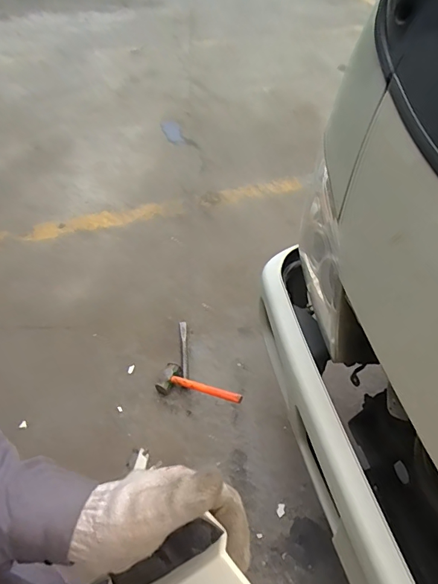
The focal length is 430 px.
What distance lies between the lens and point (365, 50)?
2.308 ft

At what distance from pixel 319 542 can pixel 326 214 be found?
0.958 m

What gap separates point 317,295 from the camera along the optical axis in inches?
40.95

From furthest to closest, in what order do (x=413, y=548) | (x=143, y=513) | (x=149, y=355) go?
1. (x=149, y=355)
2. (x=413, y=548)
3. (x=143, y=513)

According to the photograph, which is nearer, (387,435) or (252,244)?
(387,435)

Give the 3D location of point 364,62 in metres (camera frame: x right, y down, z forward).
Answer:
(0.239, -0.379, 0.711)

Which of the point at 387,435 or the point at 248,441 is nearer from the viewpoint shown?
the point at 387,435

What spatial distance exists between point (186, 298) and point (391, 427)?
1.050 metres

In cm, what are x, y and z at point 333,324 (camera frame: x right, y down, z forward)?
(22.3, 6.4, 83.8)

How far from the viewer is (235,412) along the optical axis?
59.94 inches

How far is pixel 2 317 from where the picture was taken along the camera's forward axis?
1650 mm

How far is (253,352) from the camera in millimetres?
1693

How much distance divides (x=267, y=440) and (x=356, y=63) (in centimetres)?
115.5

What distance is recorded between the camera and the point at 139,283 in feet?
5.937

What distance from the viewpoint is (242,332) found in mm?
1757

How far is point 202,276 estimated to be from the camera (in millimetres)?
1907

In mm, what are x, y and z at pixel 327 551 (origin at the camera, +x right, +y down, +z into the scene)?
(306, 731, 1212)

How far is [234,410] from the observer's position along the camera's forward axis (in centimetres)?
152.6

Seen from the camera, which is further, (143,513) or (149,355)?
(149,355)

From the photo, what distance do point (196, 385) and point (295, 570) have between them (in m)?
0.611

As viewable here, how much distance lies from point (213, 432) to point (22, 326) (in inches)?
32.61

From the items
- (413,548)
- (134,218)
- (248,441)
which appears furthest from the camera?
(134,218)

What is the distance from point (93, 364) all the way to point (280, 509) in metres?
0.808
